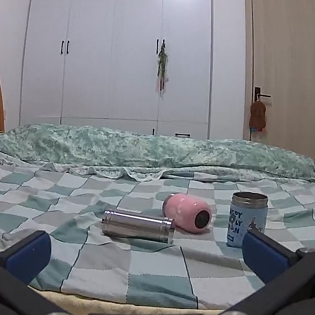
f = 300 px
What's the physical length of the steel cup seen at [138, 225]? Reply in plain English.
Answer: Probably 15.9 cm.
Any idea how wide the steel cup seen at [138, 225] is? Reply in plain English.
Answer: Looks like 5.4 cm.
What gripper opening do I need for the pink cup seen at [187, 213]? Reply in plain English.
Answer: I'd put it at 8.7 cm.
What's the spatial distance between the pink cup seen at [187, 213] and the steel cup seen at [138, 225]? Reply in plain English.
Answer: Straight line: 13.5 cm.
